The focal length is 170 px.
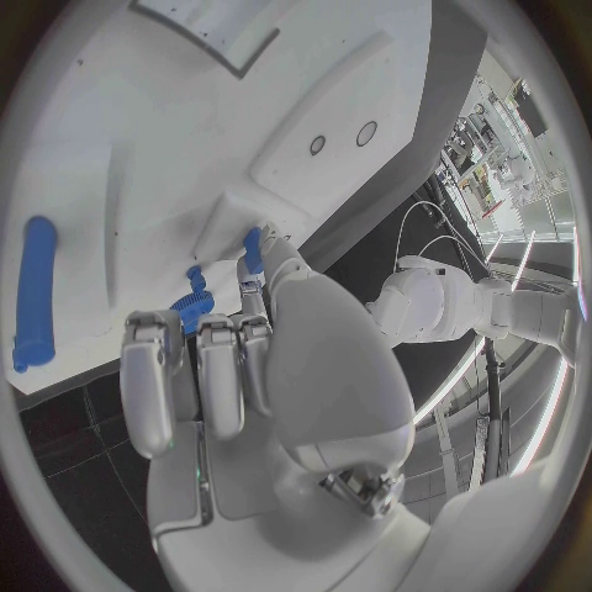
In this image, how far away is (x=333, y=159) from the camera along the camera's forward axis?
0.388 ft

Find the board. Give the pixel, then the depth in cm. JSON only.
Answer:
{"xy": [286, 167], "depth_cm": 10.0}

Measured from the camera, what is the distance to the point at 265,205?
126mm

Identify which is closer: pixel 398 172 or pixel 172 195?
pixel 172 195

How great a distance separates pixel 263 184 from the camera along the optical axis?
0.101 metres

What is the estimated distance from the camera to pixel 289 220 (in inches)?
6.48

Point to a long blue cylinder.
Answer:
(33, 291)

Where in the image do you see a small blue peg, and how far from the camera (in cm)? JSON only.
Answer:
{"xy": [253, 247], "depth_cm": 13.3}

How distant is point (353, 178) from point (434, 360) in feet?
4.139

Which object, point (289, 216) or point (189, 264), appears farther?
point (289, 216)

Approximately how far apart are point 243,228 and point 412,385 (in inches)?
49.71

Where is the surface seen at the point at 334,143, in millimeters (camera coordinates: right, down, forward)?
(33, -91, 102)

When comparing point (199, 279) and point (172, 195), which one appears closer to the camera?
point (172, 195)

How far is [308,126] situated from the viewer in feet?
0.259

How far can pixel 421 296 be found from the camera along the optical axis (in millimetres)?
178

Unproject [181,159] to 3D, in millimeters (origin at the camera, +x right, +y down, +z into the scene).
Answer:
(-49, -49, 56)

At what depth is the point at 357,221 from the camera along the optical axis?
1.125 ft

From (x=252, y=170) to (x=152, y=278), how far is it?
0.097 metres

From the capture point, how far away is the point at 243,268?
0.144 m

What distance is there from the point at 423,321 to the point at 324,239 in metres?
0.209
